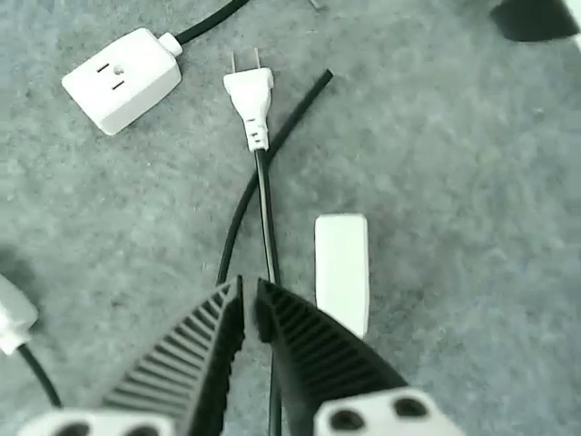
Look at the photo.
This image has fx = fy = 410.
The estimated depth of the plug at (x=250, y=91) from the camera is 20.2 cm.
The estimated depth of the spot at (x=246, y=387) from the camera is 18.9 cm.
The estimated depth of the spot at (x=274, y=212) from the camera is 20.1 cm.
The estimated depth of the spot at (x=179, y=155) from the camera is 20.8 cm.
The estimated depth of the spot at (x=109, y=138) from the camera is 21.3 cm.
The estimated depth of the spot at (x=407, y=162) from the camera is 20.0 cm.
